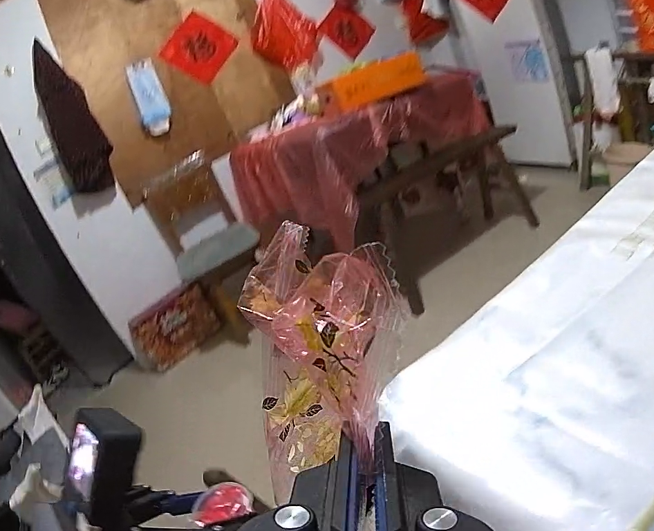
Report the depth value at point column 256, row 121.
226.7 cm
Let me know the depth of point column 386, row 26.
262.2 cm
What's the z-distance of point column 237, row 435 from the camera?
140.4 cm
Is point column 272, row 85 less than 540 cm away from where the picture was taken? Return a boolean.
true
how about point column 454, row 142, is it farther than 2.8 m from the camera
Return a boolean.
false
